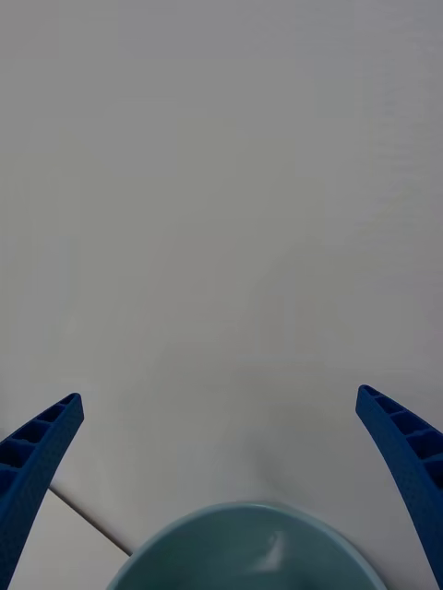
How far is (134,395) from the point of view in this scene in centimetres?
30.2

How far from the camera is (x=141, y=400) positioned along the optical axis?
29.7cm

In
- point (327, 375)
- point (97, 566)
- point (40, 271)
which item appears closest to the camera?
point (327, 375)

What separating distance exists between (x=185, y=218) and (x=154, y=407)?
0.159m

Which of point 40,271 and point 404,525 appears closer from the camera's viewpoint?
point 404,525

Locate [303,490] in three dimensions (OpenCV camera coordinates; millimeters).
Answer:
(52, 118, 219)

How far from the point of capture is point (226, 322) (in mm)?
208

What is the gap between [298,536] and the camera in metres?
0.222

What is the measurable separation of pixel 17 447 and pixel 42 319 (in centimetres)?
28.8

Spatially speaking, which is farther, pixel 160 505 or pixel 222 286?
pixel 160 505

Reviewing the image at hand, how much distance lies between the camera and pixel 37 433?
113 millimetres

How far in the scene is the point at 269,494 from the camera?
0.240 meters

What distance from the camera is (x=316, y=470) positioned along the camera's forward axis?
20.6 cm

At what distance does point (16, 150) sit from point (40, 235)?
0.068m

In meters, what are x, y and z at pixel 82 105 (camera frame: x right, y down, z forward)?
(-0.085, -0.122, 0.227)

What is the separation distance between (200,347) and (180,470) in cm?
13.1

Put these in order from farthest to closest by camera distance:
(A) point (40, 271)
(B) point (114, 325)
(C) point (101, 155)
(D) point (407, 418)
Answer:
(A) point (40, 271), (B) point (114, 325), (C) point (101, 155), (D) point (407, 418)

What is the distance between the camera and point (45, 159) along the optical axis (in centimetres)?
26.5

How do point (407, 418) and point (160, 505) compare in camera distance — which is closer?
point (407, 418)

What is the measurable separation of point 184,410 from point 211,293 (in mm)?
104

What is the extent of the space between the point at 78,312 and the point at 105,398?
0.281 ft

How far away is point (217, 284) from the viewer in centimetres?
20.3

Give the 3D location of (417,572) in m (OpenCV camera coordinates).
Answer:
(0.104, 0.143, 0.186)
